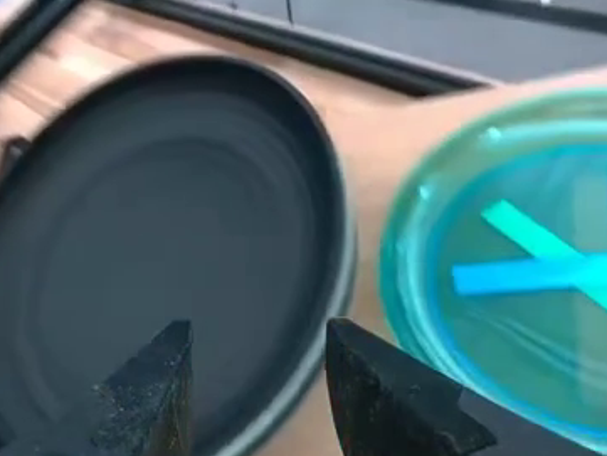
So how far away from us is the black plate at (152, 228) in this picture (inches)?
9.5

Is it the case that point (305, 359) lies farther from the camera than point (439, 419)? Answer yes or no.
yes

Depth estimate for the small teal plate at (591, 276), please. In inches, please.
8.8

